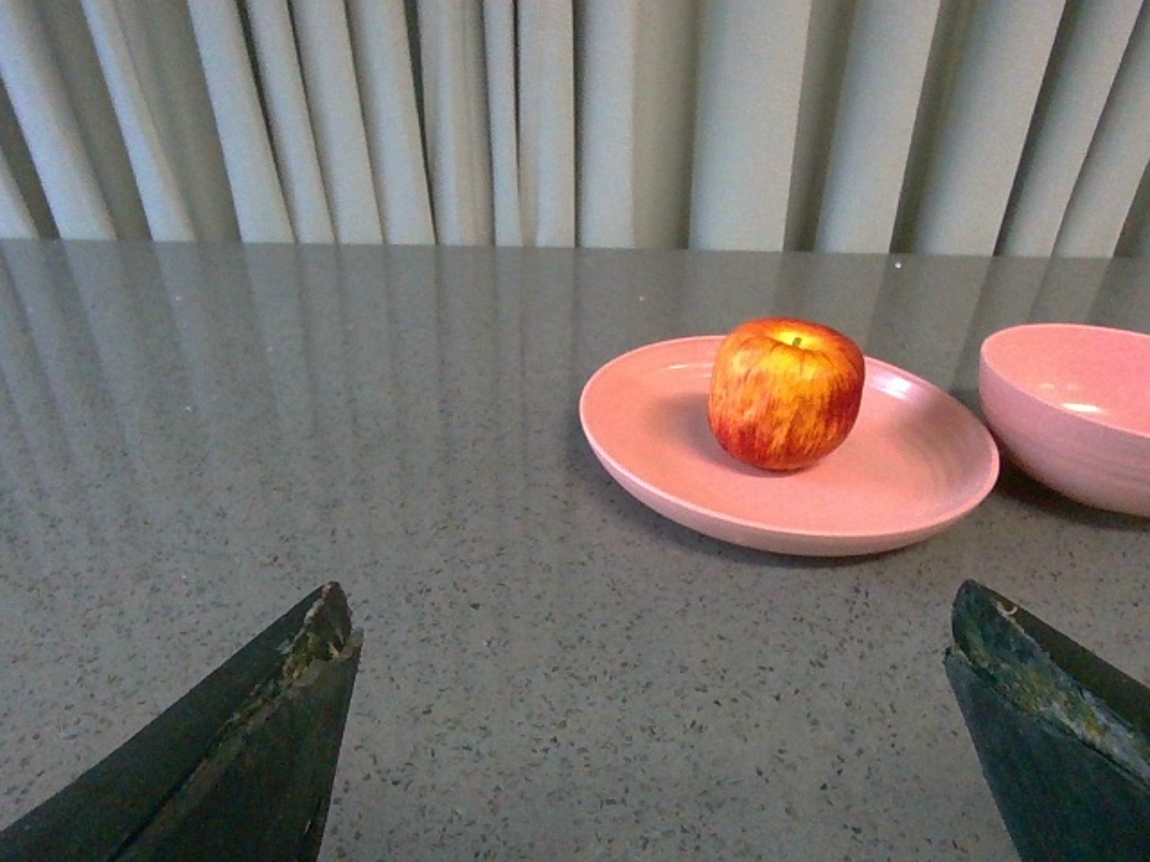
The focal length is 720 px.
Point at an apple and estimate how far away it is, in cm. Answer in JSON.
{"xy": [787, 376], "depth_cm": 30.7}
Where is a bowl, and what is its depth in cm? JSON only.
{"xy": [1064, 387], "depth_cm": 38.9}
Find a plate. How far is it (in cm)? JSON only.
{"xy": [917, 466], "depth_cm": 34.9}
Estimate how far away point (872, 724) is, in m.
0.22
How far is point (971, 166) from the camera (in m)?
0.66
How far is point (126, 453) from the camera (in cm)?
36.0
